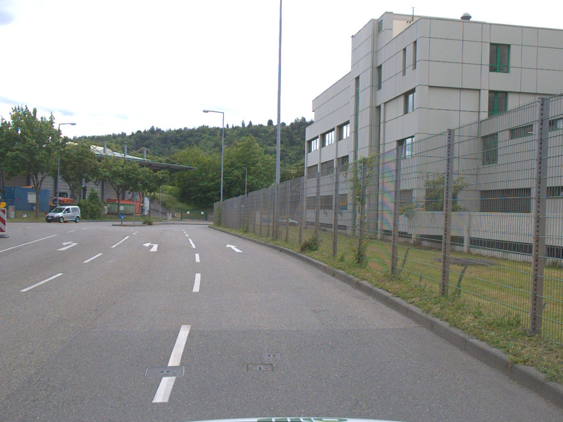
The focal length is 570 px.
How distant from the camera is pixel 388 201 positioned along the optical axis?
38.8 ft

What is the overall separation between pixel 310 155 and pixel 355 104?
2177cm

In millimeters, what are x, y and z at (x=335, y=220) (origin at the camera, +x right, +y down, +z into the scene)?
(1541, 256, 16380)

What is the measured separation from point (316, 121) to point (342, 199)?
60697mm

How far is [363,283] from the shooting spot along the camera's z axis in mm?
11086

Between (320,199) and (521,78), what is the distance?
33339 mm

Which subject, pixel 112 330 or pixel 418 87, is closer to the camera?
pixel 112 330

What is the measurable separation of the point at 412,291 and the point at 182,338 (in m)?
4.18

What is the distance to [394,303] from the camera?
9084mm

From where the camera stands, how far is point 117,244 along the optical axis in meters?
23.9

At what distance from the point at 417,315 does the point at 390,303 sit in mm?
1206

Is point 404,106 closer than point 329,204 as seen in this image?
No

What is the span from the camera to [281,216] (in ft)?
82.8

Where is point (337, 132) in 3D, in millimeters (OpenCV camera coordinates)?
(6505, -8713, 65772)

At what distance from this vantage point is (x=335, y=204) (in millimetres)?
16474

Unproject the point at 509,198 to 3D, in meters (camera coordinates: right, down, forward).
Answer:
(2.75, -0.15, 6.89)

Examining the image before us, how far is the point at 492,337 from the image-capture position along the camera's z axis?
244 inches

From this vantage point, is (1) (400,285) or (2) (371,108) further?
(2) (371,108)

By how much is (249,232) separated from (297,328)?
27.9m

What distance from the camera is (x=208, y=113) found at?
57258 mm

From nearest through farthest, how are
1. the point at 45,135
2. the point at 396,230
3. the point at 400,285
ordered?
the point at 400,285 → the point at 396,230 → the point at 45,135

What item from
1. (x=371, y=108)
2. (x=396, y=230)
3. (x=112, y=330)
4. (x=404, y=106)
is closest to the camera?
(x=112, y=330)

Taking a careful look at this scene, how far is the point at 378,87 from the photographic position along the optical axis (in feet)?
174
